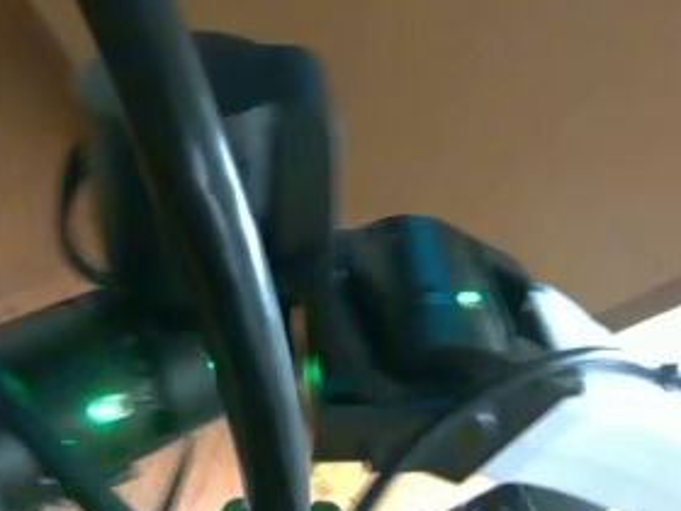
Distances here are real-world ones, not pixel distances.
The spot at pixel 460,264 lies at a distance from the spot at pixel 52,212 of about 55.2 centimetres.
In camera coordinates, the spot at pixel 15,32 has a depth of 82.1 centimetres.
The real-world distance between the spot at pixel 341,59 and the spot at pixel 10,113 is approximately 34.5 centimetres.
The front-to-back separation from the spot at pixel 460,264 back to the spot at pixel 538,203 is 60.9 centimetres.
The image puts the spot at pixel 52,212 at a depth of 73.1 centimetres.
